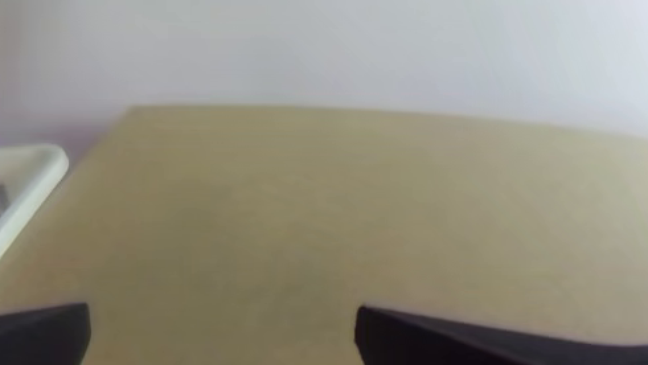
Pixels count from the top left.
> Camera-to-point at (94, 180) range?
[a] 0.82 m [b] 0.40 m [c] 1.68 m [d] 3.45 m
[b]
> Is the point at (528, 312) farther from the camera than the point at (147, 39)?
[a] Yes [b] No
[b]
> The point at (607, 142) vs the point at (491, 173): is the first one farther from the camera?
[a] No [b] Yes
[b]
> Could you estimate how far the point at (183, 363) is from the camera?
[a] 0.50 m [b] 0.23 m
[b]
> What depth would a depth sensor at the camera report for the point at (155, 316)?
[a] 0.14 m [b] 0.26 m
[b]
